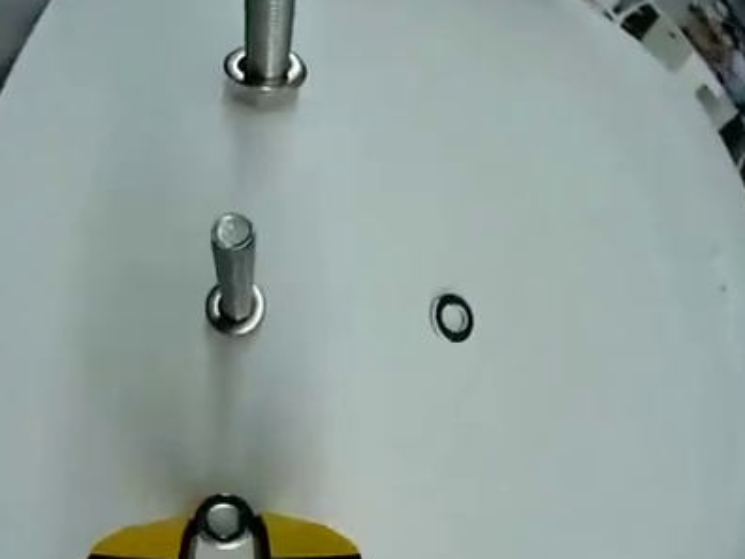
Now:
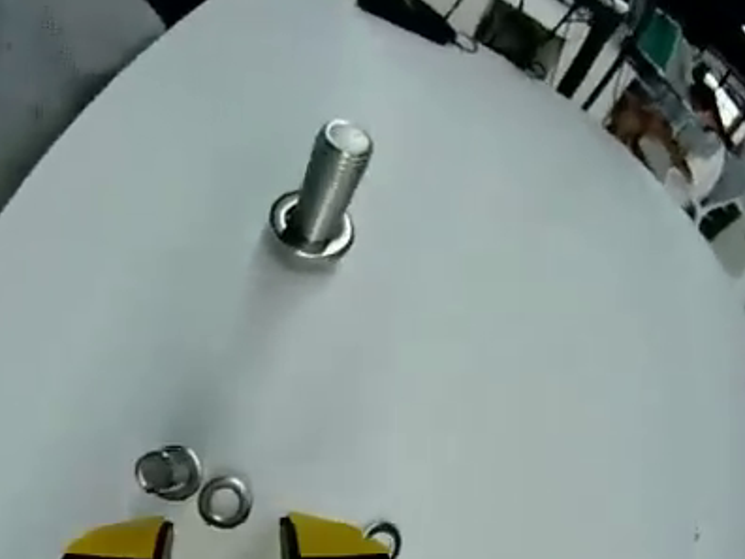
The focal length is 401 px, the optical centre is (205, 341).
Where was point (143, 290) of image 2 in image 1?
[133, 172]
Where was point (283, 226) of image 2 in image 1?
[239, 75]
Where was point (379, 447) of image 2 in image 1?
[409, 230]
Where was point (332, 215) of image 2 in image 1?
[280, 49]
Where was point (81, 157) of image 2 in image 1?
[25, 101]
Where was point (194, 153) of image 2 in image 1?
[130, 59]
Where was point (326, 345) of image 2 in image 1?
[321, 159]
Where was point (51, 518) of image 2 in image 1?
[125, 419]
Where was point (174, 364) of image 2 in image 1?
[189, 219]
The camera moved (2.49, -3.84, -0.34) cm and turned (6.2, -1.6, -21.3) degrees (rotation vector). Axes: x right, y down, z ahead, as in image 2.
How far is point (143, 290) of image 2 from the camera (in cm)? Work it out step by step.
In image 1: (133, 172)
Lens distortion: too large to triangulate
Depth ≈ 16.8 cm
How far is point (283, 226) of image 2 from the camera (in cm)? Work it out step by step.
In image 1: (239, 75)
Lens distortion: too large to triangulate
Depth ≈ 16.0 cm
